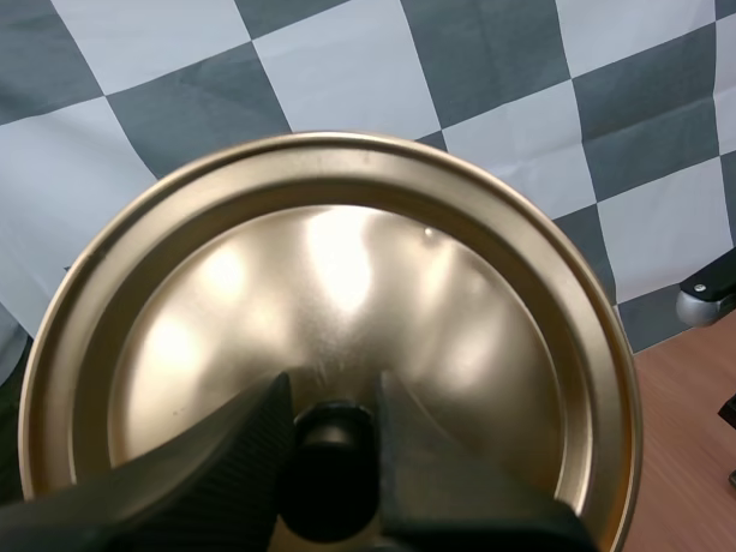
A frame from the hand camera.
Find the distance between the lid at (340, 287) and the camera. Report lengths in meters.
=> 0.147
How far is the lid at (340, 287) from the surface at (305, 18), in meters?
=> 0.424
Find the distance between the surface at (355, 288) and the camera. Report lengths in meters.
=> 0.147
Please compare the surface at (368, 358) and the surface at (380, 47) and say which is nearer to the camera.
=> surface at (368, 358)
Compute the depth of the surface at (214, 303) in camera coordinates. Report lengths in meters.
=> 0.149
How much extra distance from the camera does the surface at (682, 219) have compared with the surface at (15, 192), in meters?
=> 0.084
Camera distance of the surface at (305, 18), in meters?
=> 0.473
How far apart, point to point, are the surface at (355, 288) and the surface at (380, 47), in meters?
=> 0.421
